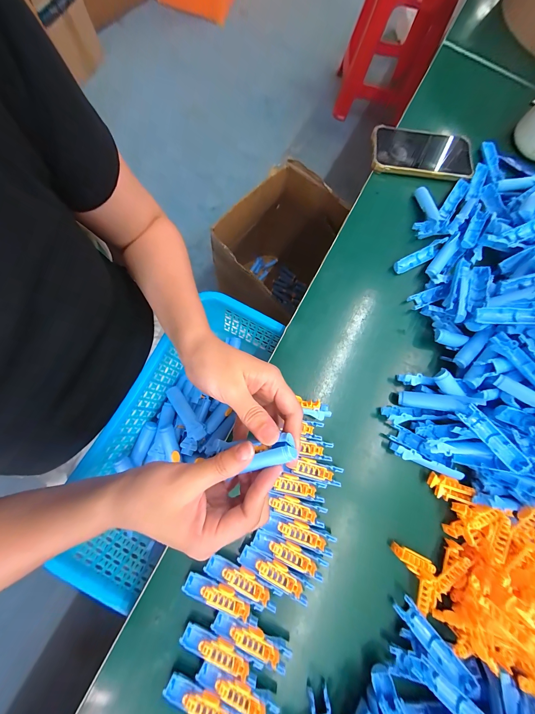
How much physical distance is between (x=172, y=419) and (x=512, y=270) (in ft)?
1.614

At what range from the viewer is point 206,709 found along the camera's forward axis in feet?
0.709

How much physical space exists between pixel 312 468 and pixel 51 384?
301 millimetres

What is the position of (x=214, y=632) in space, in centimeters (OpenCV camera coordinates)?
(-5.0, 25.8, 23.0)

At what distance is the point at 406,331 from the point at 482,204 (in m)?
0.235

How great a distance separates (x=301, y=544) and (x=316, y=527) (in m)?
0.022

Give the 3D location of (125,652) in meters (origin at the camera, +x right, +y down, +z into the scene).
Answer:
(-0.134, 0.277, 0.230)

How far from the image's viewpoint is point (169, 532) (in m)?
0.174

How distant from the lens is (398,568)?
26.0cm

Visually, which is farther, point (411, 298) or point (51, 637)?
point (51, 637)

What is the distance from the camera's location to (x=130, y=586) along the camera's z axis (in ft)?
0.902

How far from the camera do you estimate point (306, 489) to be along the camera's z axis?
0.257 m

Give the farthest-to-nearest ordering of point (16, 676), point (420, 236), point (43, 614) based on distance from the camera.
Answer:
point (43, 614) → point (16, 676) → point (420, 236)

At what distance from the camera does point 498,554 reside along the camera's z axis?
0.238 metres

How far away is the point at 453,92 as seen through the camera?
21.94 inches

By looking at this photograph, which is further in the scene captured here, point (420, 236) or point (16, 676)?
point (16, 676)

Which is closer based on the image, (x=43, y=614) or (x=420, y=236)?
(x=420, y=236)

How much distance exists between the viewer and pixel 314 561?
244mm

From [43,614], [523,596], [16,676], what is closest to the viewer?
[523,596]

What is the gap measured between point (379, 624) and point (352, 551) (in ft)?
0.239

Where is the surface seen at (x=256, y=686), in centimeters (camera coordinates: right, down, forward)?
(-1.0, 30.3, 22.5)

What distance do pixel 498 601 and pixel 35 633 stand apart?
165.8cm

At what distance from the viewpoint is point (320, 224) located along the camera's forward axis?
0.798 meters
